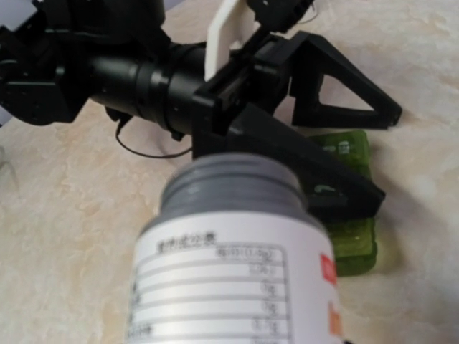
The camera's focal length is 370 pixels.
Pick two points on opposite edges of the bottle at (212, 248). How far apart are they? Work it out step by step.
Actual span ≈ 4.5 cm
Endpoints: (135, 248), (331, 248)
Apparent span = 331 − 135 = 196 px
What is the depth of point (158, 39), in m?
0.201
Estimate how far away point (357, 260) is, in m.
0.170
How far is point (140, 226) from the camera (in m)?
0.272
